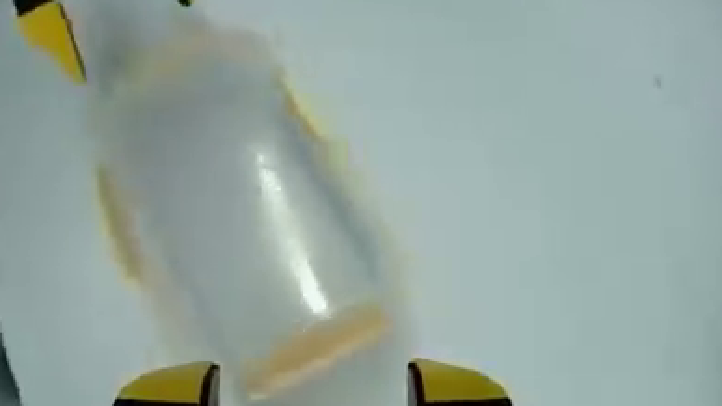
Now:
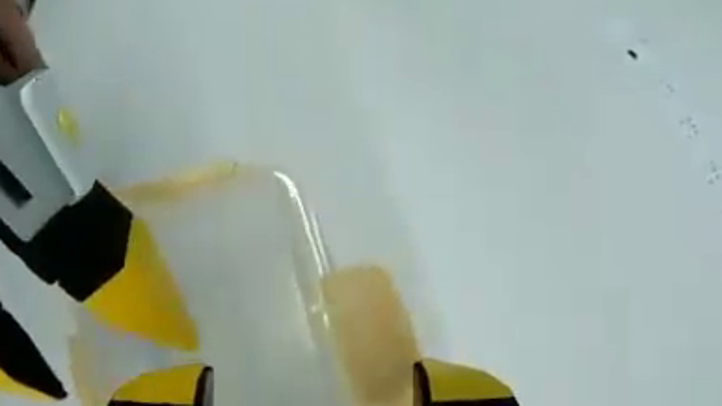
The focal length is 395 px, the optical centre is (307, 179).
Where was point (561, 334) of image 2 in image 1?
[505, 146]
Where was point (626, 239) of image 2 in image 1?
[540, 75]
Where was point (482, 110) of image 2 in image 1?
[398, 3]
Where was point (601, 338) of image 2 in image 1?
[543, 147]
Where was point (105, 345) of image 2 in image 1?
[122, 244]
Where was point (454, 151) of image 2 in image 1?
[382, 32]
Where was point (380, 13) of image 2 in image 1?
out of view
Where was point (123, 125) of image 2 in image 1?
[109, 71]
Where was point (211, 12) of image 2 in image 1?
out of view
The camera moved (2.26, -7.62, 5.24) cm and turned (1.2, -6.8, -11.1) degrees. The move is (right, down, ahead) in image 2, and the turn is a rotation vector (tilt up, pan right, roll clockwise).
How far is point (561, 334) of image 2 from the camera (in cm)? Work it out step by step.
In image 1: (505, 146)
Lens distortion: too large to triangulate
Depth ≈ 17.7 cm
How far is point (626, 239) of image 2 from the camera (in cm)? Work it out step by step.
In image 1: (540, 75)
Lens distortion: too large to triangulate
Depth ≈ 19.1 cm
